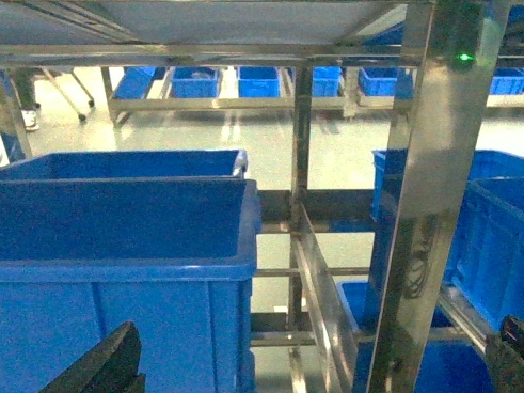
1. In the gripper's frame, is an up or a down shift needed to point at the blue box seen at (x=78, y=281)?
down
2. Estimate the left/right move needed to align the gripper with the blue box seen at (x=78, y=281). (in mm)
177 mm to the left
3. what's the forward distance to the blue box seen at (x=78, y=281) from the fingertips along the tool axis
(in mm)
approximately 215 mm
